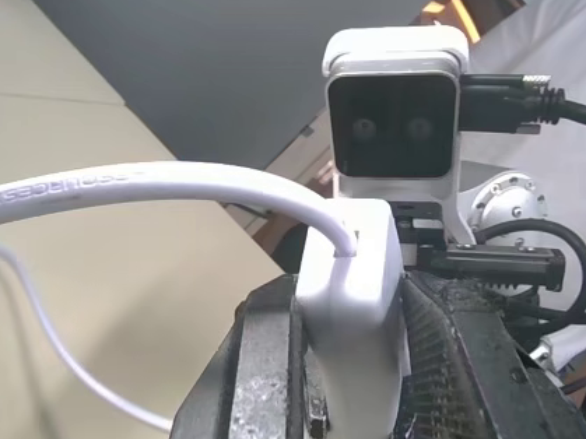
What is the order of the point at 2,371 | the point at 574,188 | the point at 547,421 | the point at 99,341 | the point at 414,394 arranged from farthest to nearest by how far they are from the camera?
the point at 574,188
the point at 99,341
the point at 2,371
the point at 414,394
the point at 547,421

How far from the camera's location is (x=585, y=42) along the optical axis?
26.44 inches

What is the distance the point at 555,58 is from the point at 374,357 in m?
0.707

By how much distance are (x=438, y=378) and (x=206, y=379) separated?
1.22 inches

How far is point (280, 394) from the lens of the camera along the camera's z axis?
0.210 ft

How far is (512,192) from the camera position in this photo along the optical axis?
297 mm

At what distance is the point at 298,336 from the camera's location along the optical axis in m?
0.074

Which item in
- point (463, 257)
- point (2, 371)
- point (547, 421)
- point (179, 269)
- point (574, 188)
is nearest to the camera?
point (547, 421)

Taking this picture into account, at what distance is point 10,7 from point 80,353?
1.415 feet

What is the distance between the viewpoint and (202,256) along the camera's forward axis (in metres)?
0.479

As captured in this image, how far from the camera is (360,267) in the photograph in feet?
0.288

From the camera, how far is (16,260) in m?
0.292

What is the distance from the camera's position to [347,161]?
186 mm

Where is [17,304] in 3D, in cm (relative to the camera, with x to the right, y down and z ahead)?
(-13.7, 4.2, 27.6)

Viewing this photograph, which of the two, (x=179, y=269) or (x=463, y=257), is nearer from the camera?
(x=463, y=257)

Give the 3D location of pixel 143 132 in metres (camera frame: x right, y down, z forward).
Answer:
(-0.159, -0.093, 0.595)

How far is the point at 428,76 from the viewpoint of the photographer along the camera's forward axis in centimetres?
15.8

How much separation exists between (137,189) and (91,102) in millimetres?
522

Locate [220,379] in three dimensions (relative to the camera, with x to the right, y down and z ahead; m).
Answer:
(-0.009, 0.020, 0.068)

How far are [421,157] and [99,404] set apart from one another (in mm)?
199

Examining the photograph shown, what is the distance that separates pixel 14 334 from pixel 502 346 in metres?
0.253

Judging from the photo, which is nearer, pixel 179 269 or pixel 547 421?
pixel 547 421

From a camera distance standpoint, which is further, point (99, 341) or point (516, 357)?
point (99, 341)
